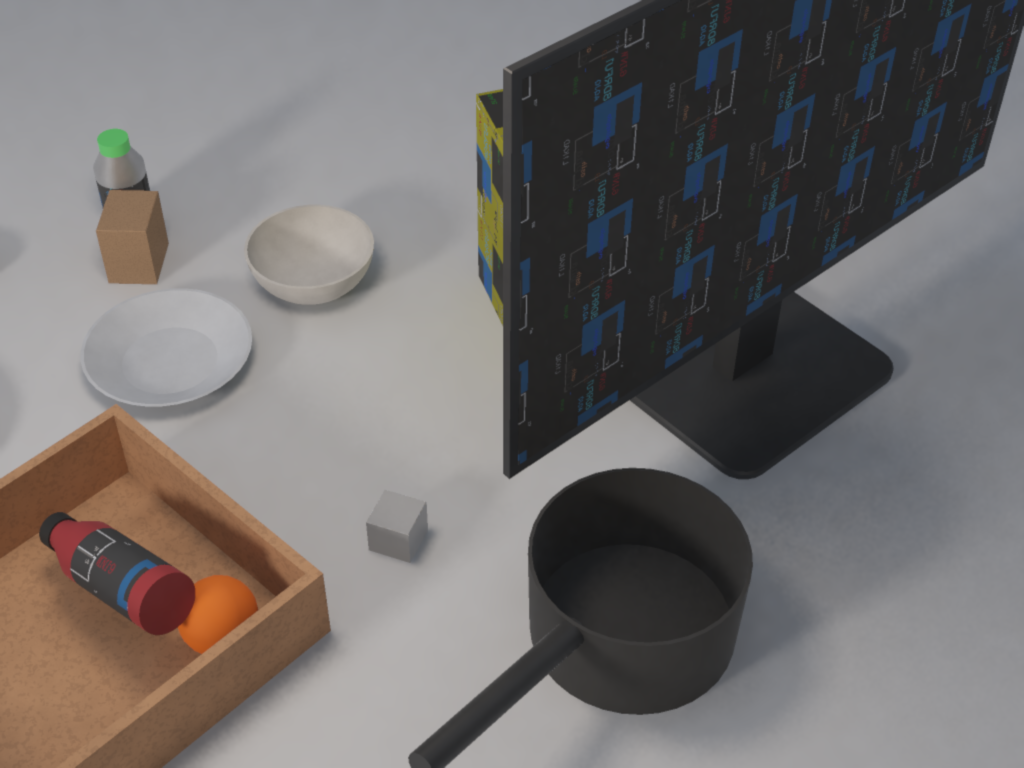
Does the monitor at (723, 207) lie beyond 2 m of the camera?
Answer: No.
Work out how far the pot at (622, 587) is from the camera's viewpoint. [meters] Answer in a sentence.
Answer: The photo places the pot at (622, 587) at a depth of 1.24 m.
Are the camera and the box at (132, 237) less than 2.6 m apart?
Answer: Yes.
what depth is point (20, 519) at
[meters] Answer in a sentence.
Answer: The range from the camera to point (20, 519) is 1.26 m.
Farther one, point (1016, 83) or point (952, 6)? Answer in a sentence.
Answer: Comparing point (1016, 83) with point (952, 6), the object at greater depth is point (1016, 83).
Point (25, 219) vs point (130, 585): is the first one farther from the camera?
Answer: Yes.
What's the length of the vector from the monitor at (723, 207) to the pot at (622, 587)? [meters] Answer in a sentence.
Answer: The direct distance between the monitor at (723, 207) and the pot at (622, 587) works out to 0.32 m.
